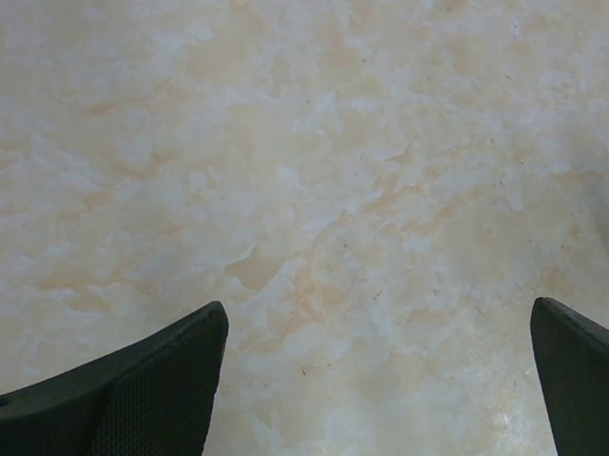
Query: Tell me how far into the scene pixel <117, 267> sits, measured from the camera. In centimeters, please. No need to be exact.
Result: About 37 cm
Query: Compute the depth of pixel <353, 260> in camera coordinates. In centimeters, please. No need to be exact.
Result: About 38 cm
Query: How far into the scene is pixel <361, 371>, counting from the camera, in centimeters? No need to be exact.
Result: About 36 cm
